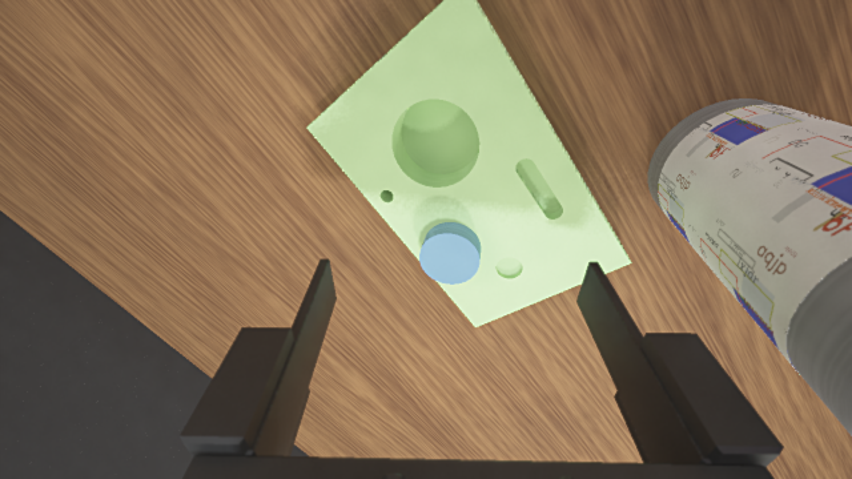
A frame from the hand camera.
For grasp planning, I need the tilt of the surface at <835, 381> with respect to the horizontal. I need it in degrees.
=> 90 degrees
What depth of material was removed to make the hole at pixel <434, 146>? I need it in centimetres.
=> 2.0 cm
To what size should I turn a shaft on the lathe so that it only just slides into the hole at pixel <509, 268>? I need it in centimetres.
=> 1.4 cm
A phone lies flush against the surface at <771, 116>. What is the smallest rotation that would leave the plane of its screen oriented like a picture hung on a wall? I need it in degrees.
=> 0 degrees
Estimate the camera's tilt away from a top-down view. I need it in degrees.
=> 32 degrees
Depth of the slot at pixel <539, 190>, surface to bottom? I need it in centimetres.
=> 0.7 cm
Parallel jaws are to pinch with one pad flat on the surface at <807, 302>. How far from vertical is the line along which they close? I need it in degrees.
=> 89 degrees
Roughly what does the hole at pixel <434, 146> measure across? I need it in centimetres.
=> 4.3 cm
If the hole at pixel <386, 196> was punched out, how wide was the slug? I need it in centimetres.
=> 0.7 cm
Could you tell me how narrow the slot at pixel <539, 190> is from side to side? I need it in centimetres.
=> 0.9 cm
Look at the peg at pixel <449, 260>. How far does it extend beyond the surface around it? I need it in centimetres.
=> 1.3 cm
